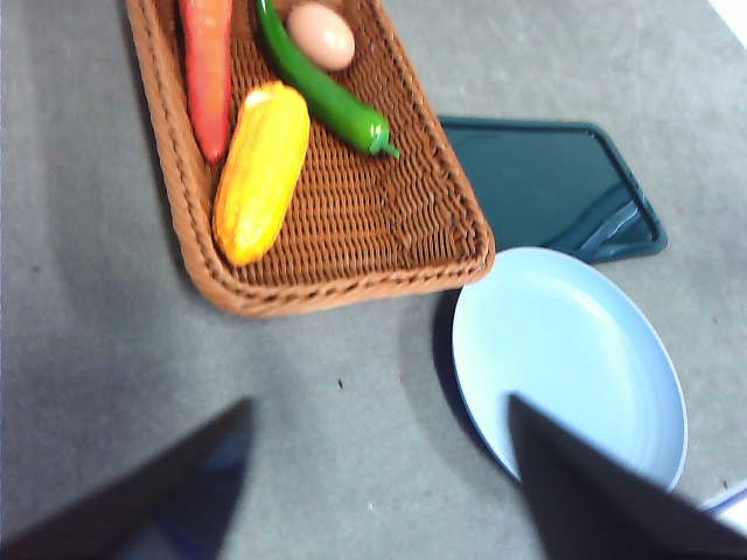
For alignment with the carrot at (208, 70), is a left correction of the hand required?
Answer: Yep.
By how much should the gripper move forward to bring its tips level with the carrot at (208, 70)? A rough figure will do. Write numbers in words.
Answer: Twenty-seven centimetres.
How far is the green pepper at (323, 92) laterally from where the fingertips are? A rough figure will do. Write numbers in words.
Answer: Left: four centimetres.
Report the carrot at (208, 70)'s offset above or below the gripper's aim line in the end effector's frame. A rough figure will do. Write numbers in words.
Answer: Up: eight centimetres.
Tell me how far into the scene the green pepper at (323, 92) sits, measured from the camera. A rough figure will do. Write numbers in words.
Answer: Forty centimetres.
